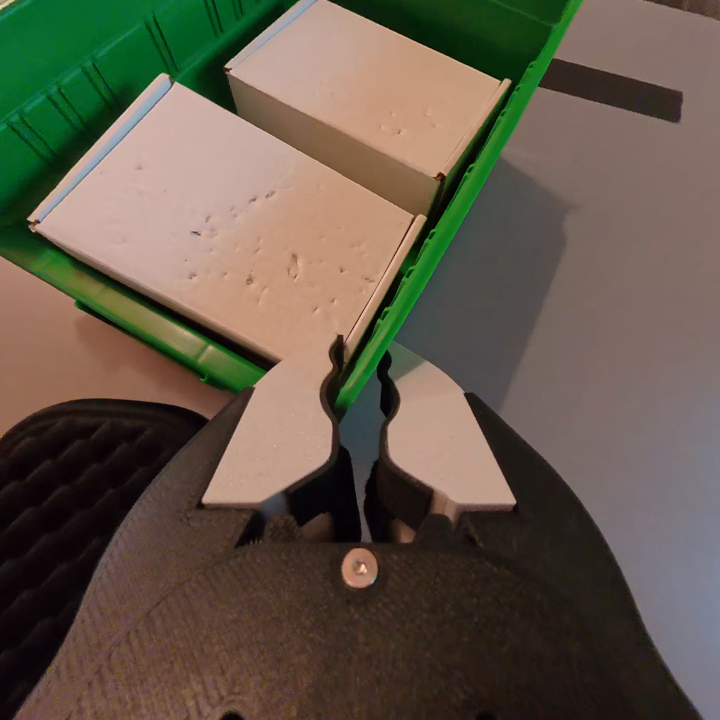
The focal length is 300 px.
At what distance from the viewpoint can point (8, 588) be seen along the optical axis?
136 mm

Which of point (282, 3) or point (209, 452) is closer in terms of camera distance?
point (209, 452)

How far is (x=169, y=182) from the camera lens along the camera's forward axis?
0.150m

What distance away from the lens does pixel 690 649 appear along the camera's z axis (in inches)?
6.41

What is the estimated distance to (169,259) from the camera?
0.142 m

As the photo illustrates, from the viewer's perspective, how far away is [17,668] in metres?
0.128

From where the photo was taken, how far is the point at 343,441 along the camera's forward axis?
183 millimetres

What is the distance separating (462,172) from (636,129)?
23.4cm

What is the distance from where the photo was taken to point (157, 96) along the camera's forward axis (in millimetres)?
159

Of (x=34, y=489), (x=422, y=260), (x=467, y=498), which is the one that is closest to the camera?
(x=467, y=498)

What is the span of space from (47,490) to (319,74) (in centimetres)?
27.0

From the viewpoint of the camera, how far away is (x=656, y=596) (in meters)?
0.169

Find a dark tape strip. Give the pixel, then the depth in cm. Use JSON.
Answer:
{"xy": [615, 97], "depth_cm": 29.1}

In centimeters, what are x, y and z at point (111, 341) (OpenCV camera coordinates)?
(-15.8, -1.2, 19.2)

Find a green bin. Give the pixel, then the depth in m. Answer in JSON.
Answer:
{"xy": [459, 218], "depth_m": 0.125}

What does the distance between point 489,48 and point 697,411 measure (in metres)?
0.283

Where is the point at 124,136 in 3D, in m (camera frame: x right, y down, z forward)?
(-0.117, -0.111, 0.150)

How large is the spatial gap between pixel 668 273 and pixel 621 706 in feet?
1.003

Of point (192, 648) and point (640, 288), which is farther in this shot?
point (640, 288)
